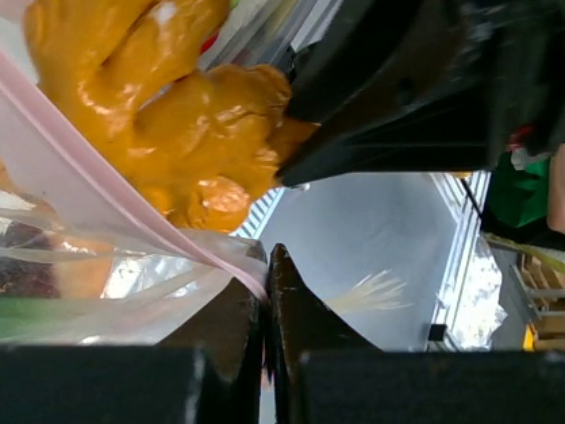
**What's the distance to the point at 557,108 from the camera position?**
Roughly 15.1 cm from the viewpoint.

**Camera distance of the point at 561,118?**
About 15.2 cm.

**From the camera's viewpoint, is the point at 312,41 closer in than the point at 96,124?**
no

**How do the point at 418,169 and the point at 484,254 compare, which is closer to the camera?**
The point at 418,169, by the look of it.

